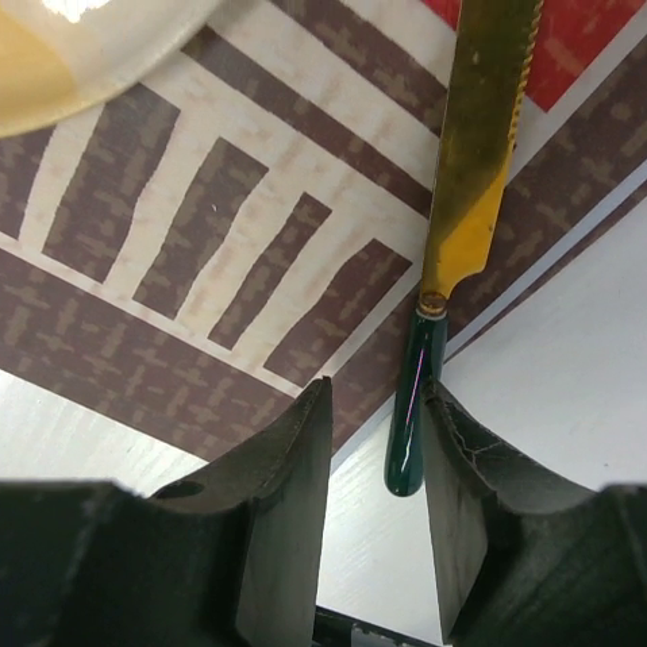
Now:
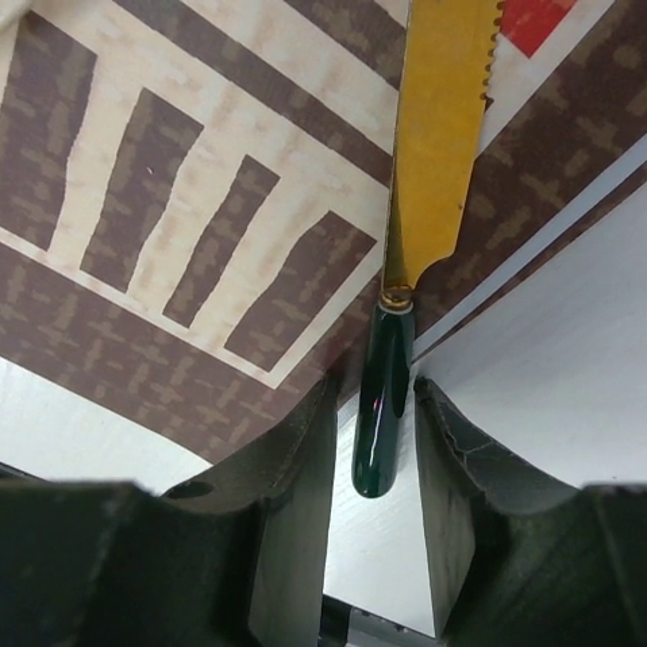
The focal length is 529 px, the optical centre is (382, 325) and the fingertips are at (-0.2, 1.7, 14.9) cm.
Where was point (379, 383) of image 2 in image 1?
[411, 387]
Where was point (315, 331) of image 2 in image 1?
[350, 346]
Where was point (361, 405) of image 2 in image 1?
[396, 407]
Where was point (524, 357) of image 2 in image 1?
[532, 358]
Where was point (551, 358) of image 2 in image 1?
[555, 358]
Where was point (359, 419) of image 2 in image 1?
[394, 420]
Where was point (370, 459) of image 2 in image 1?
[404, 459]
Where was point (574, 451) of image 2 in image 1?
[574, 440]
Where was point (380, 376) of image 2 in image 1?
[412, 380]
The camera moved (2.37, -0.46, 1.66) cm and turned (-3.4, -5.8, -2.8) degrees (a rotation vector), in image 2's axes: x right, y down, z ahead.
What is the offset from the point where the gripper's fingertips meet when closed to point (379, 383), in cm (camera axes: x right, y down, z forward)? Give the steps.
Match in image 1: (411, 387)
Lens distortion: small
Corrected for the turn = (411, 387) rotated by (3.4, 5.8, 2.8) degrees = (463, 358)
Parallax in x = 463 - 379 = 84 px
Pixels from centre = 463 - 382 = 81 px
Depth = (focal length * move right - pixels from centre * move ahead) / parallax = (529 * 2.37 - 81 * 1.66) / 84 = (1253.73 - 134.46) / 84 = 1119.27 / 84 = 13.3 cm
Right of the camera = (x - centre x) * depth / focal length = (379 - 382) * 13.3 / 529 = -0.1 cm
Down from the camera = (y - centre y) * depth / focal length = (383 - 325) * 13.3 / 529 = 1.5 cm
Offset = (right, down, depth) - fingertips = (-0.1, 1.5, 13.3) - (-0.2, 1.7, 14.9) = (0.1, -0.2, -1.6) cm
Is that point where the fingertips would close? maybe
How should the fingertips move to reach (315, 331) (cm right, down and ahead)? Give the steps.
Match in image 1: (350, 346)
Lens distortion: small
Corrected for the turn = (350, 346) rotated by (3.4, 5.8, 2.8) degrees = (403, 314)
Parallax in x = 403 - 315 = 88 px
Pixels from centre = 403 - 382 = 21 px
Depth = (focal length * move right - pixels from centre * move ahead) / parallax = (529 * 2.37 - 21 * 1.66) / 88 = (1253.73 - 34.86) / 88 = 1218.87 / 88 = 13.9 cm
Right of the camera = (x - centre x) * depth / focal length = (315 - 382) * 13.9 / 529 = -1.8 cm
Down from the camera = (y - centre y) * depth / focal length = (331 - 325) * 13.9 / 529 = 0.2 cm
Offset = (right, down, depth) - fingertips = (-1.8, 0.2, 13.9) - (-0.2, 1.7, 14.9) = (-1.6, -1.5, -1.0) cm
Is that point where the fingertips would close? maybe
